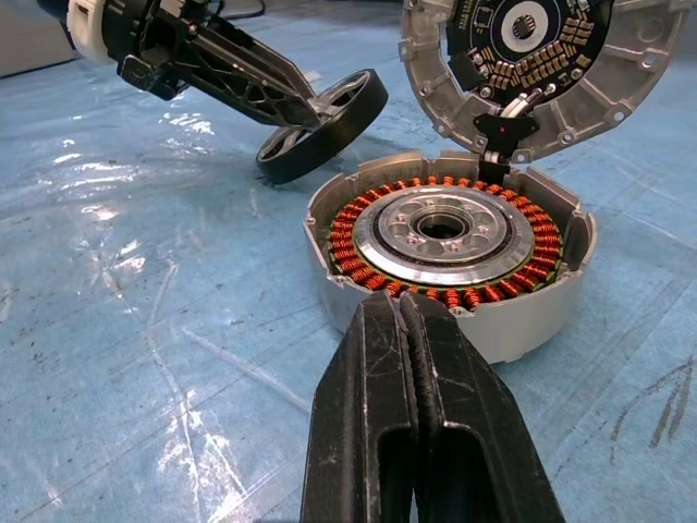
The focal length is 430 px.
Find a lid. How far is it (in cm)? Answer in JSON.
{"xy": [584, 59], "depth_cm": 14.5}
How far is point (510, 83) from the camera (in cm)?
16.2
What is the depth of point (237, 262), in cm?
19.4
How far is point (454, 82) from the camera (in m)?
0.17
